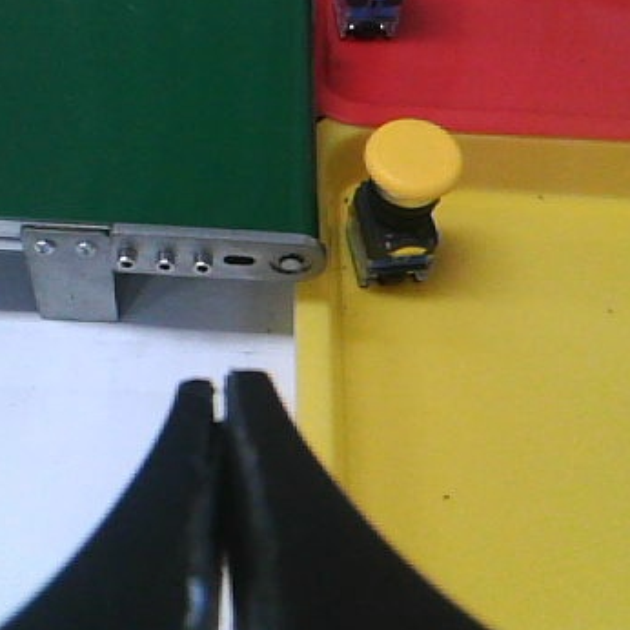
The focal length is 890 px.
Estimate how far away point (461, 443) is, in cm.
35.5
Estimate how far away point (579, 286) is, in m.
0.399
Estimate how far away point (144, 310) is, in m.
0.389
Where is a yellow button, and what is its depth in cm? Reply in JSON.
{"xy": [412, 157], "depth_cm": 34.3}
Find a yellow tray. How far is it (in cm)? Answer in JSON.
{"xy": [565, 417], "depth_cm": 36.2}
